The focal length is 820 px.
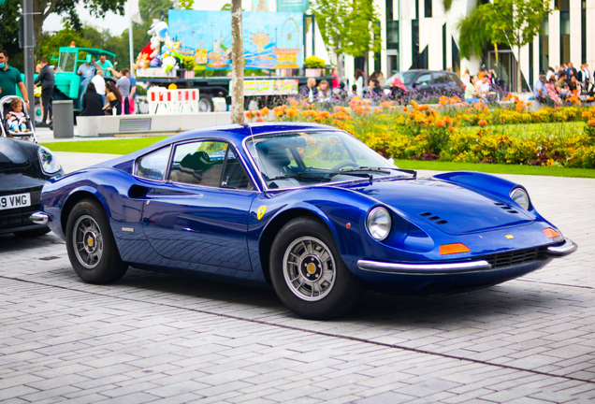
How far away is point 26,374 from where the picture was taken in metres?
4.43

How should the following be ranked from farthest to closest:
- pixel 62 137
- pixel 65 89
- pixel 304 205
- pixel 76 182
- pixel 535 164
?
pixel 65 89, pixel 62 137, pixel 535 164, pixel 76 182, pixel 304 205

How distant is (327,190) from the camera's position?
17.5 feet

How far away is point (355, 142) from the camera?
6477 millimetres

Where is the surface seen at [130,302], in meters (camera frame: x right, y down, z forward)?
(-1.25, 0.75, 6.14)

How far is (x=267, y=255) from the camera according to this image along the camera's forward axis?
5.54 meters

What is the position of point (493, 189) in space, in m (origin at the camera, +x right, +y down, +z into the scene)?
(1.43, -0.09, 6.03)

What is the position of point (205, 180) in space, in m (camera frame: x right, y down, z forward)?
(-0.68, -0.16, 6.09)

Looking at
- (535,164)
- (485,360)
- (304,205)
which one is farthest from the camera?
(535,164)

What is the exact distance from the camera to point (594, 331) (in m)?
4.98

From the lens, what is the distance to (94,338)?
5129 millimetres

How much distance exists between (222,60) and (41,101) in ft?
29.7

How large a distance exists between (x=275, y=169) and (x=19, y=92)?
12.9 meters

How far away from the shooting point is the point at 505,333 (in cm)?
497

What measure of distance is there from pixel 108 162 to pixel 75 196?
1.32ft

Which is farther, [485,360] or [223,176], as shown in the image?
[223,176]

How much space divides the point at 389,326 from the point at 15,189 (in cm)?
493

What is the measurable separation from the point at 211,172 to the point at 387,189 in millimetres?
1378

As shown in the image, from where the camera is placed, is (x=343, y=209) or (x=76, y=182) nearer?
(x=343, y=209)

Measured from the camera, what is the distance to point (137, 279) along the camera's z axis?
23.2 feet

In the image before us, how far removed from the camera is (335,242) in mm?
5117

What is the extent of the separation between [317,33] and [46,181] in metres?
34.4

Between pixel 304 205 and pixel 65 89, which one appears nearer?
pixel 304 205
